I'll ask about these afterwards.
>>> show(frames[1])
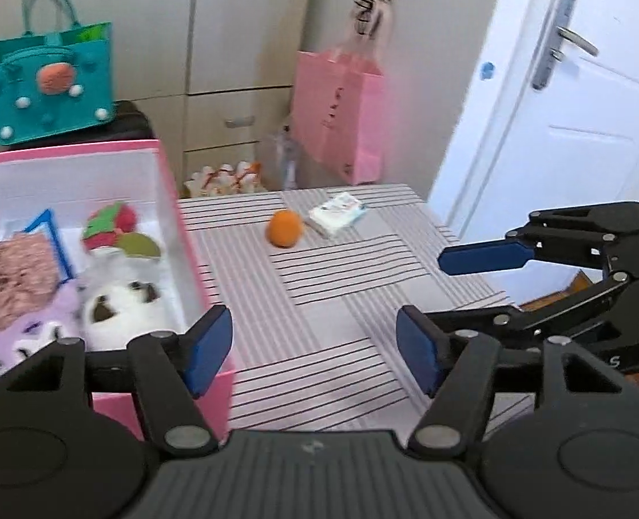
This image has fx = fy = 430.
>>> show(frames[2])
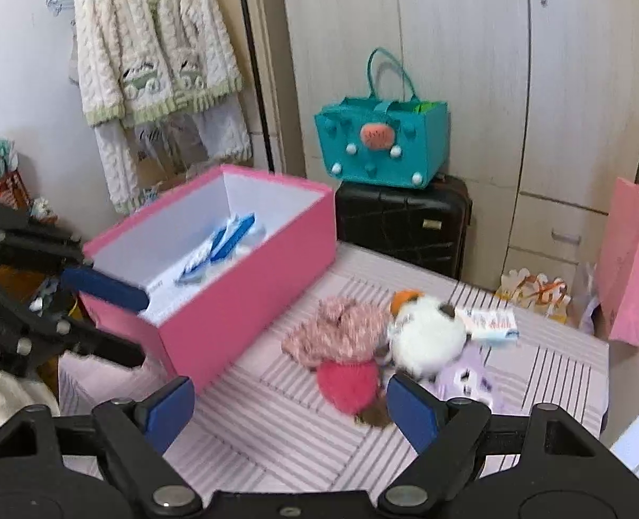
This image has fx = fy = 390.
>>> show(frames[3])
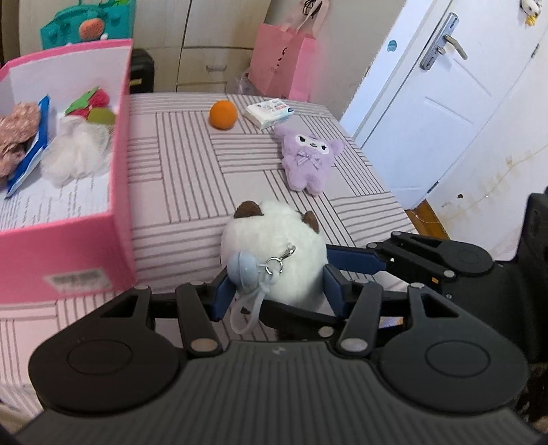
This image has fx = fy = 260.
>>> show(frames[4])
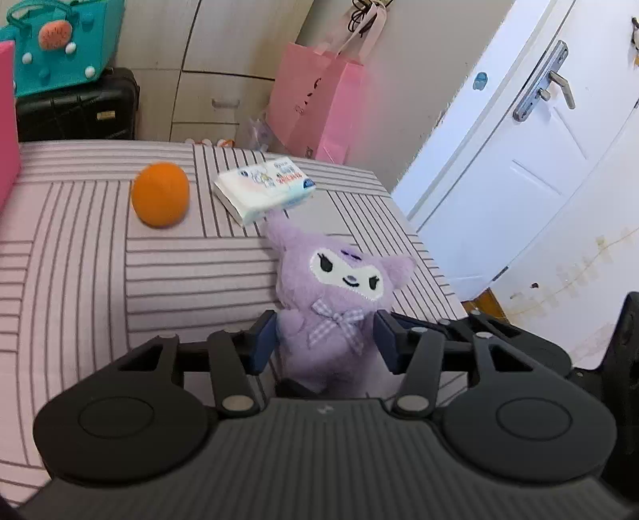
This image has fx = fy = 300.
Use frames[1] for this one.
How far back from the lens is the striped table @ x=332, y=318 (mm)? 435
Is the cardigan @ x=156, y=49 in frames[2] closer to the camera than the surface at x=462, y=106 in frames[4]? no
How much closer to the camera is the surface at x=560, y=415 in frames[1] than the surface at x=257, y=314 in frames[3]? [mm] 72
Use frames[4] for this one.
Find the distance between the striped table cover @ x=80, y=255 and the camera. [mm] 136
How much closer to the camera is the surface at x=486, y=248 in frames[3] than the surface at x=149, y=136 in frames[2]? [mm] 555
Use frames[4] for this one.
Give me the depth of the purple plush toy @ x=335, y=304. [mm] 153
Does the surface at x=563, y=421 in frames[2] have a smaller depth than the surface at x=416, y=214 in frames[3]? yes
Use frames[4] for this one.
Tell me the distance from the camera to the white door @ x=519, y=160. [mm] 597
